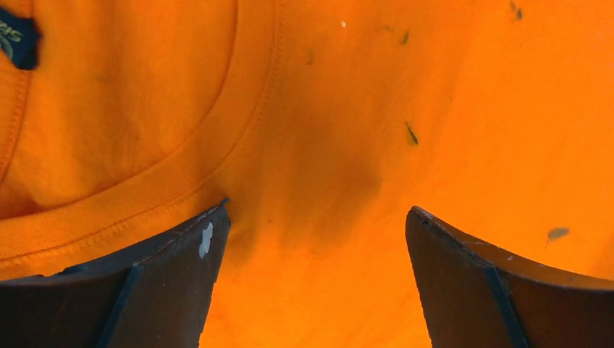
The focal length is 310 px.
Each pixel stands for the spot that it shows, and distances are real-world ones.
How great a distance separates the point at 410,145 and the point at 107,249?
0.153 m

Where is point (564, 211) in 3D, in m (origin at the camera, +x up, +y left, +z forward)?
(-0.026, -0.175, 0.214)

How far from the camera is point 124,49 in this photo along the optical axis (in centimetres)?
12.0

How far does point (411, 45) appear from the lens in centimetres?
14.8

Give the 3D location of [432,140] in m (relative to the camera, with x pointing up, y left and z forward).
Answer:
(0.018, -0.065, 0.167)

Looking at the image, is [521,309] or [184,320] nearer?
[521,309]

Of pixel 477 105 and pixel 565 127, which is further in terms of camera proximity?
pixel 565 127

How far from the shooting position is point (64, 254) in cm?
13.4

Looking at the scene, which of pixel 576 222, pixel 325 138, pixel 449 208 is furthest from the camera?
pixel 576 222

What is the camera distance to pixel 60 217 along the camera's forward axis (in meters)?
0.131

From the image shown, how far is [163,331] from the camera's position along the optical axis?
9.1 cm

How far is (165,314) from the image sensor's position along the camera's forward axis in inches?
3.63

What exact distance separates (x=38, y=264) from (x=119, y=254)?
7.8 centimetres

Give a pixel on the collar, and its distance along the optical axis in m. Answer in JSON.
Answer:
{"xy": [145, 188], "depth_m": 0.137}

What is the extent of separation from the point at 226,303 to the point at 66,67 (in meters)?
0.129

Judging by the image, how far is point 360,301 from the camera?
0.190m

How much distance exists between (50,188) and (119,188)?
26 mm

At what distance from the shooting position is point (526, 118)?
18.0cm
